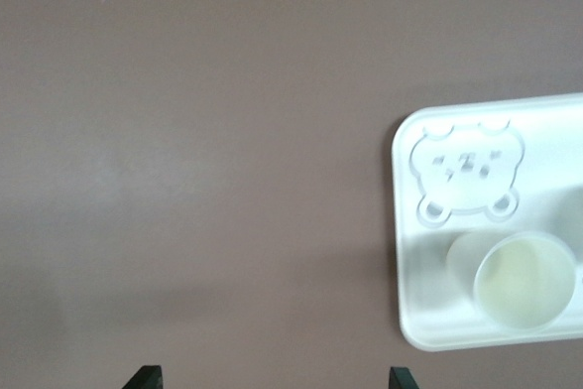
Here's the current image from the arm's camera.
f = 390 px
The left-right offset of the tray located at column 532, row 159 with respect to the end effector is 0.220 metres to the right.
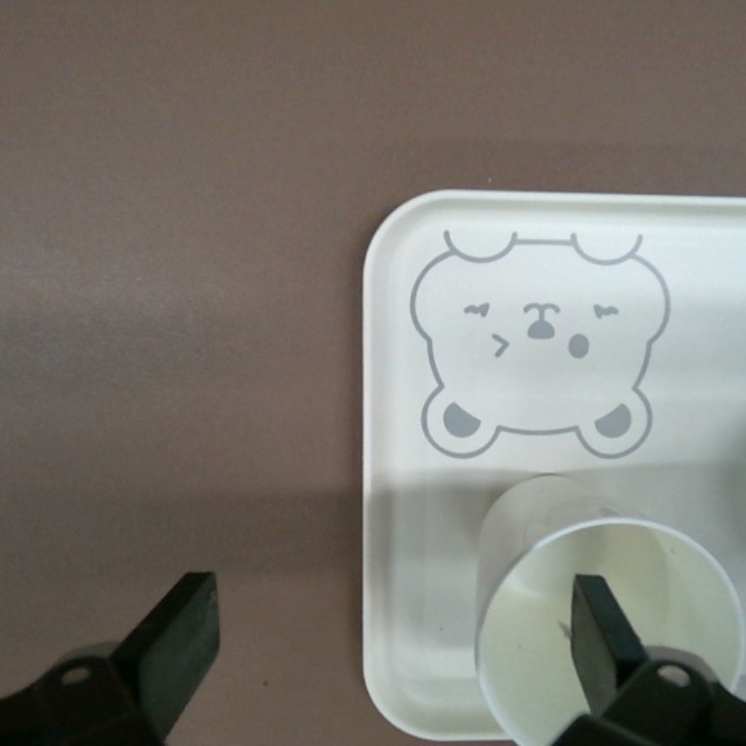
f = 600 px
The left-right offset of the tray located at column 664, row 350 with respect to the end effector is 0.104 metres to the right.
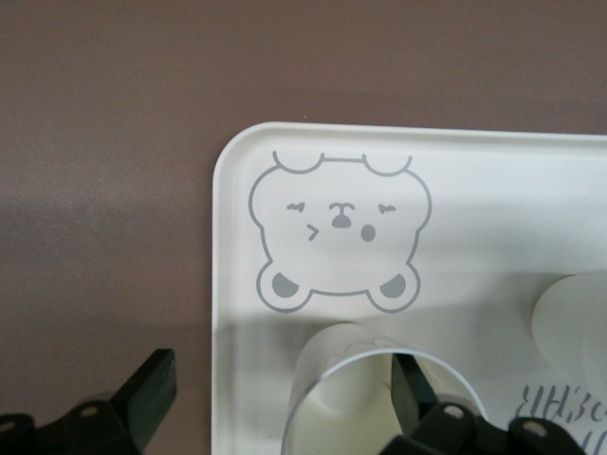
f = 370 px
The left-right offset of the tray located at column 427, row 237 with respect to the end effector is 0.080 metres to the right.
